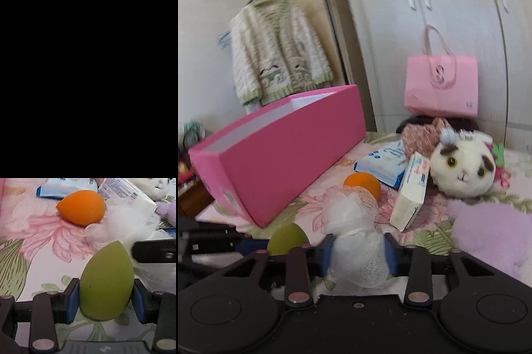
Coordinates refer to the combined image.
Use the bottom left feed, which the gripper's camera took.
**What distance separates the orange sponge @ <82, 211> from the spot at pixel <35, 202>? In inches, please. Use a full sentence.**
The distance from the orange sponge @ <82, 211> to the spot at pixel <35, 202> is 3.1 in.

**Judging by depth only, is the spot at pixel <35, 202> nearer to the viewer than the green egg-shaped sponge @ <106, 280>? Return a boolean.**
False

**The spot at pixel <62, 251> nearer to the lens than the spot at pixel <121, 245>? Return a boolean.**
False

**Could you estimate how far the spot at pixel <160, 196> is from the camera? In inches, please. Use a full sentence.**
The distance from the camera to the spot at pixel <160, 196> is 10.7 in.

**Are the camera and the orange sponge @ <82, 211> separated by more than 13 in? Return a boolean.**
False

